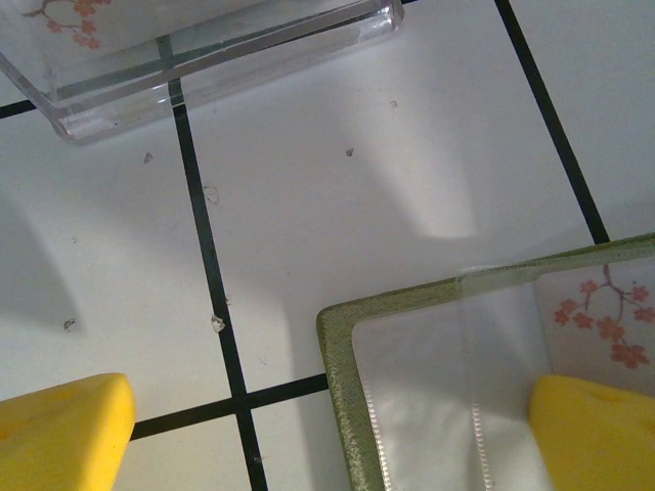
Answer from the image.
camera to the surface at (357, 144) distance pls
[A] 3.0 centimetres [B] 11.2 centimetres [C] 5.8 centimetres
[B] 11.2 centimetres
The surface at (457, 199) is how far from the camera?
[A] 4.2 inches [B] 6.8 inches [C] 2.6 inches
[A] 4.2 inches
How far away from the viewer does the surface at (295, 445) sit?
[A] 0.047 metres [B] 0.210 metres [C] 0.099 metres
[C] 0.099 metres
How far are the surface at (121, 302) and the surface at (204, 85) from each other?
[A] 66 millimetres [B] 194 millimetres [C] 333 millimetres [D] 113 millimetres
[A] 66 millimetres
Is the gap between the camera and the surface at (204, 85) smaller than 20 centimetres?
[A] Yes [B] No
[A] Yes
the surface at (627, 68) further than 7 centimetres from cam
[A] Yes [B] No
[A] Yes
